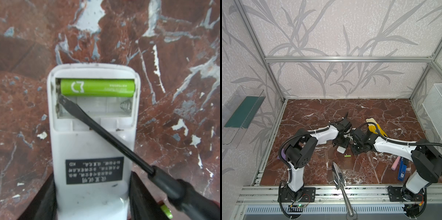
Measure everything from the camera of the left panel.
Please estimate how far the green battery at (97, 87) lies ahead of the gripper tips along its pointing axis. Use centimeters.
Around 0.6 centimeters to go.
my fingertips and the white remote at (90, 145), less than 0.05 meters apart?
Yes.
